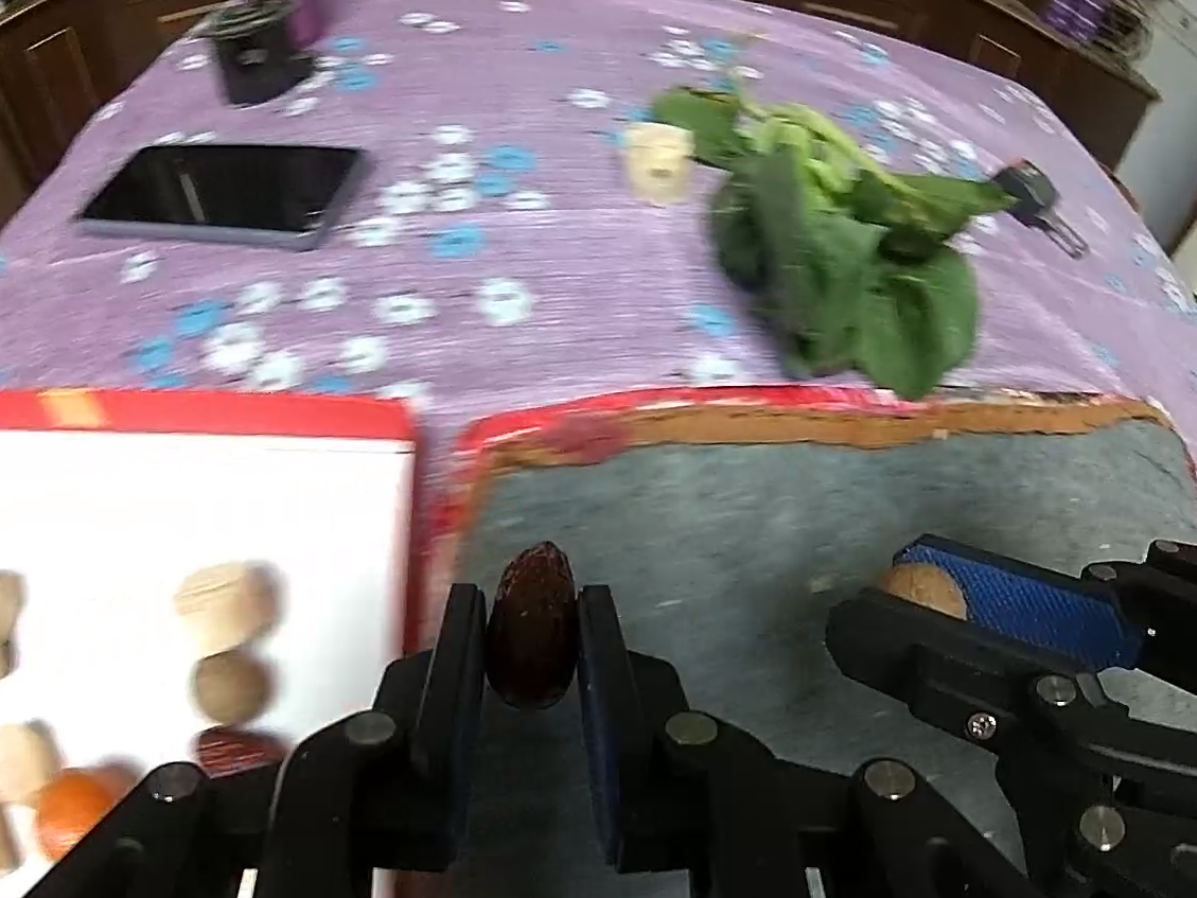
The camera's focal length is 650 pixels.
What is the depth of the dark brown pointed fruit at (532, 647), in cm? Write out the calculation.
Physical size ≈ 3.1 cm
Endpoints: (532, 546), (532, 708)
Apparent size = 708 − 546 = 162 px
Depth = focal length × physical size ÷ apparent size = 650 × 3.1 ÷ 162 = 12.4 cm
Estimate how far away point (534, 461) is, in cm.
20.8
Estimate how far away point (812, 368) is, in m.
0.22
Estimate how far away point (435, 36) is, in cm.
41.9
